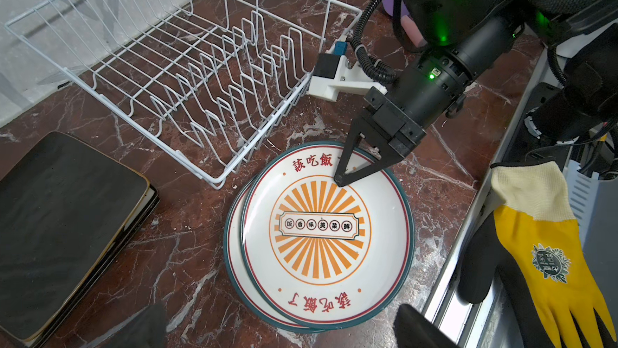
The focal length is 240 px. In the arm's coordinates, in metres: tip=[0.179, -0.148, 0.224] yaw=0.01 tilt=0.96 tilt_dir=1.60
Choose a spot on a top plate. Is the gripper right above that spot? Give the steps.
Top plate: pixel (323, 224)
Where the gripper would land: (284, 319)
Gap right in the picture ≈ 0.051 m
Gap up in the picture ≈ 0.095 m
Picture right, in the arm's axes = (cos(yaw), sin(yaw)) = (cos(0.01), sin(0.01)) = (1.000, 0.010)
Picture up, in the arm's axes = (-sin(yaw), cos(yaw)) = (-0.010, 1.000)
Move = gap right * picture right + gap up * picture up = 0.051 * (1.000, 0.010) + 0.095 * (-0.010, 1.000) = (0.050, 0.096) m
New position = tip + move = (0.179, -0.148) + (0.050, 0.096) = (0.229, -0.052) m
Distance to move = sqrt(0.050^2 + 0.096^2) = 0.108 m
Lined up (within 0.02 m)? 0.108 >= 0.02, so no
